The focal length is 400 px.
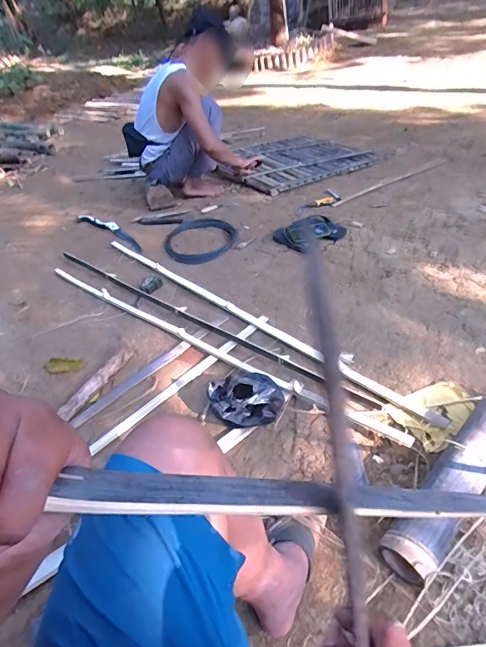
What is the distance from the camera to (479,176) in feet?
7.02

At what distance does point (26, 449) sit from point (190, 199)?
212.5 cm

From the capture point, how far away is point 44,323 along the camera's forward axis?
4.860 feet

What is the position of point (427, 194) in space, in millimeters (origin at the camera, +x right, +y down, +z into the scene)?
(919, -643, 1995)

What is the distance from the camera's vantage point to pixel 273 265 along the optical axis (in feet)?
5.17

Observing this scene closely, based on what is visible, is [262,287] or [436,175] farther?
[436,175]

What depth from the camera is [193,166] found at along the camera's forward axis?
2.09 m

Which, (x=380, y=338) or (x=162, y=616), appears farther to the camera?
(x=380, y=338)

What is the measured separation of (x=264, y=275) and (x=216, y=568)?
3.875 ft

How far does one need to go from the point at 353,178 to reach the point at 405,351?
1418 mm

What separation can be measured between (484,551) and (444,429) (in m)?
0.26

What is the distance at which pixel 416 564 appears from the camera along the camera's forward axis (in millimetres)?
670

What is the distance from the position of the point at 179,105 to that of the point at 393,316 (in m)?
1.34

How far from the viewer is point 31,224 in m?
2.24

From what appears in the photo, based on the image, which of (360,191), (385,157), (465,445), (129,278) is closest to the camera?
(465,445)

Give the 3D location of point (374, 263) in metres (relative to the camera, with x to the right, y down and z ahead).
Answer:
(0.502, -0.230, 1.527)

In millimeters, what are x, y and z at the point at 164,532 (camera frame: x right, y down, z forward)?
(-77, 205, 392)

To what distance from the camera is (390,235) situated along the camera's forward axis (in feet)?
5.49

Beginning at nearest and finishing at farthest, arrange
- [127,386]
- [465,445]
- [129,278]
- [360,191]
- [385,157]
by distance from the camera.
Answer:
1. [465,445]
2. [127,386]
3. [129,278]
4. [360,191]
5. [385,157]

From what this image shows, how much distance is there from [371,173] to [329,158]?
1.039 feet

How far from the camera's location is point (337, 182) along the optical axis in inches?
86.70

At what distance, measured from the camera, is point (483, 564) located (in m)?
0.72
